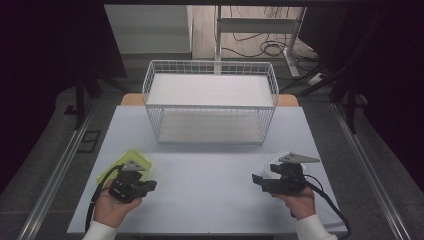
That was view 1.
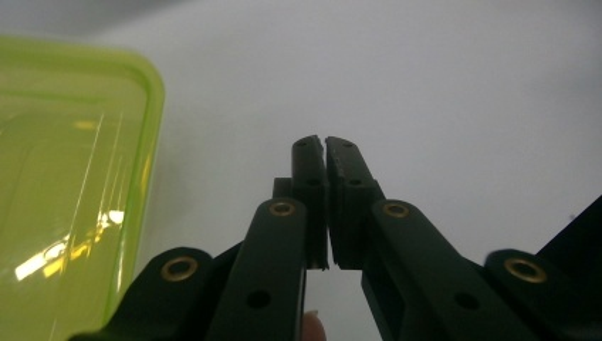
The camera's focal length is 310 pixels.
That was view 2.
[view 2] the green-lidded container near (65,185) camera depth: 0.16 metres
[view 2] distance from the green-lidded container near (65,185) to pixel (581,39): 0.39 metres
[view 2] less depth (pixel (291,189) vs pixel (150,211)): pixel (291,189)
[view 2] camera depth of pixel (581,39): 0.26 metres
